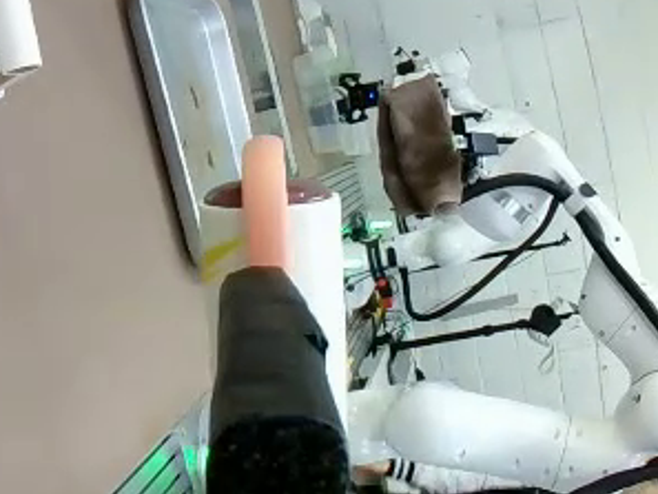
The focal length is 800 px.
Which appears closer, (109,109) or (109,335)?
(109,335)

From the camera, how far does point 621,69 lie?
356.3 centimetres

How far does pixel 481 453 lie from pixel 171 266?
1.616 ft

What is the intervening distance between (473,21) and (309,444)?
377.0 centimetres

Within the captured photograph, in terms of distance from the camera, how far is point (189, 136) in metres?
0.96

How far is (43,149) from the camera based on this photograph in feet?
2.08

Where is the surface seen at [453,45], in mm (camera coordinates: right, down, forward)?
(595, -944, 3689)

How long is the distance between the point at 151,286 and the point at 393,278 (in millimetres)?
1717

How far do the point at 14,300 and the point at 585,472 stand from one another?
81.7 centimetres

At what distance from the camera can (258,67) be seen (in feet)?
7.45

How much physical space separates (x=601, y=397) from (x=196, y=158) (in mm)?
3290

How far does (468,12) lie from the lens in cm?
364.4

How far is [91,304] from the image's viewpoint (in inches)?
26.18

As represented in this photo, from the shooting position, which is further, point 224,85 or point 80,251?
point 224,85

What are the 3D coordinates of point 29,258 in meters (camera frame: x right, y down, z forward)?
(-0.227, 0.007, 0.583)

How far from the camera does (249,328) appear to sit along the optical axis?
0.14m

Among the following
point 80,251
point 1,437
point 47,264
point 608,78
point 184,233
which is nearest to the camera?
point 1,437

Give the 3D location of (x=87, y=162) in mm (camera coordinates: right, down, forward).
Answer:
(-216, -78, 701)

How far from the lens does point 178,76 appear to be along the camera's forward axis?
960 mm

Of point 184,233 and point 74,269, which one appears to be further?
point 184,233

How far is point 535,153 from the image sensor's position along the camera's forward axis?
117.8 centimetres

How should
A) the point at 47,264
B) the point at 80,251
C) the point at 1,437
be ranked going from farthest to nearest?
the point at 80,251
the point at 47,264
the point at 1,437

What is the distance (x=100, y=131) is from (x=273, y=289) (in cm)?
62.7
